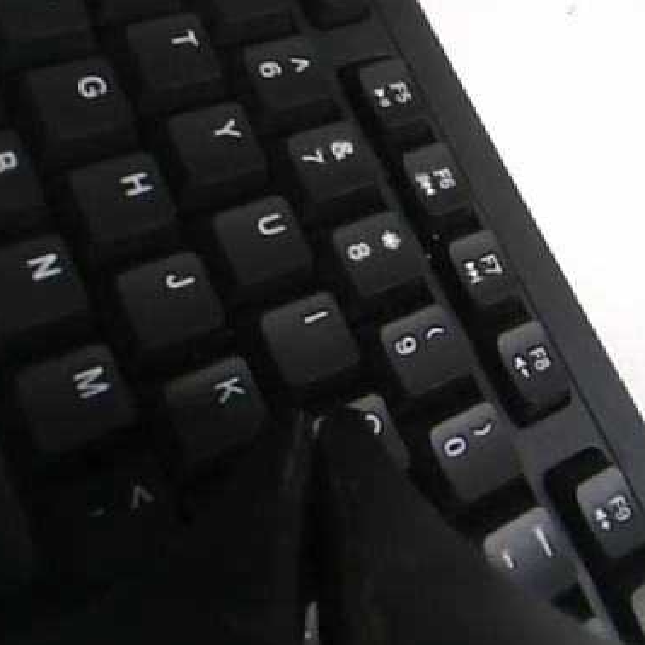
TCP line-up move for the keyboard at (132, 180) = Left by 3 cm / up by 4 cm
end effector approach offset of the keyboard at (132, 180) = 4 cm
